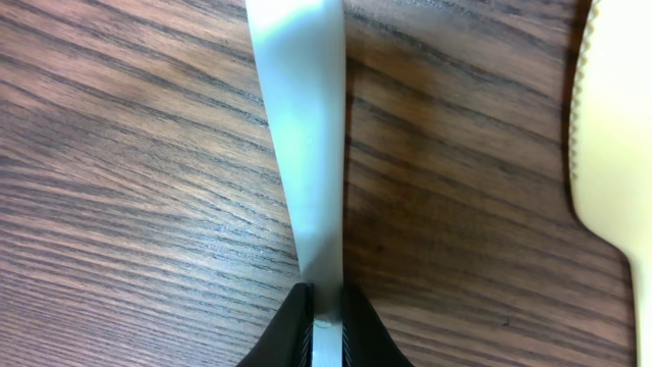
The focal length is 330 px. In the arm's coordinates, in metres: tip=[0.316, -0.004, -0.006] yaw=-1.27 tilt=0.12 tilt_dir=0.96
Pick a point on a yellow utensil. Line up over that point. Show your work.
Yellow utensil: pixel (609, 143)
Going straight down, the gripper lands at: (323, 295)
Error right in the image ≈ 0.067 m
Error up in the image ≈ 0.047 m
Image right, in the arm's axes = (cos(yaw), sin(yaw)) = (cos(-1.27), sin(-1.27)) = (0.296, -0.955)
Image up, in the arm's axes = (-sin(yaw), cos(yaw)) = (0.955, 0.296)
Move = error right × image right + error up × image up = 0.067 × (0.296, -0.955) + 0.047 × (0.955, 0.296) = (0.065, -0.050) m
New position = tip + move = (0.316, -0.004) + (0.065, -0.050) = (0.381, -0.054) m
Distance to move = √(0.065² + (-0.050)²) = 0.082 m
Lined up before the move (within 0.02 m)? 0.082 ≥ 0.02, so no
